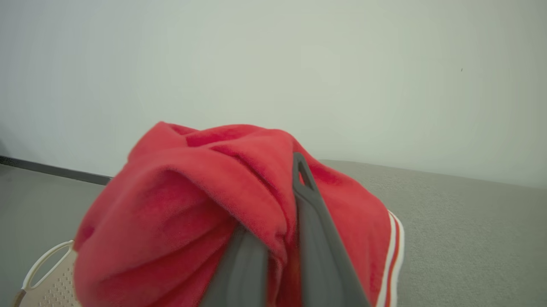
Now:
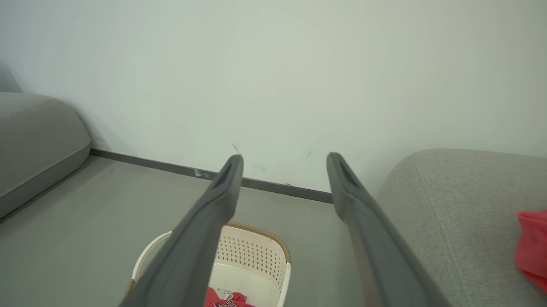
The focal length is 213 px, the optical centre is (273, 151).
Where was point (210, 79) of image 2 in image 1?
[127, 85]
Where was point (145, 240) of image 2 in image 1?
[42, 254]
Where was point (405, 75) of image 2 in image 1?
[300, 97]
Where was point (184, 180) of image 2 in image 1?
[98, 189]
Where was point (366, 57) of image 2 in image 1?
[269, 80]
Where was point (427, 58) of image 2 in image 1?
[315, 85]
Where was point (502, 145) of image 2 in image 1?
[375, 157]
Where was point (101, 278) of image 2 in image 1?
out of view
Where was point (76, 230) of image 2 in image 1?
out of view
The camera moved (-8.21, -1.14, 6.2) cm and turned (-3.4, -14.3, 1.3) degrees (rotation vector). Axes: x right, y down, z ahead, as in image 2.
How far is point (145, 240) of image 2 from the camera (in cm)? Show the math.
Same point in image 1: (42, 254)
Lens distortion: too large to triangulate
Depth by eye ~ 63.5 cm
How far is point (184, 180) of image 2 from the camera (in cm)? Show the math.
Same point in image 1: (98, 189)
Lens distortion: small
With the camera's turn undone = (98, 189) rotated by (3.4, 14.3, -1.3) degrees = (175, 174)
Parallax in x = 175 - 184 = -9 px, too small to triangulate
Depth by eye ~ 86.5 cm
